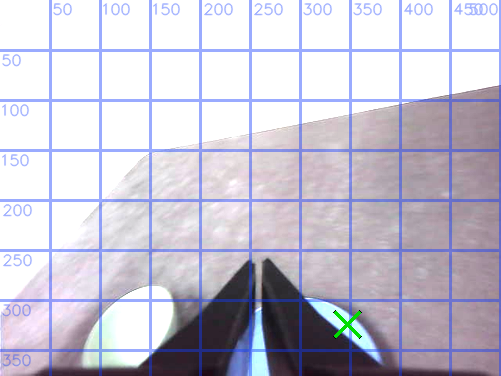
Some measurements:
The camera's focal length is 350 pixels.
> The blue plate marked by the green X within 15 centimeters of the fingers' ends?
no
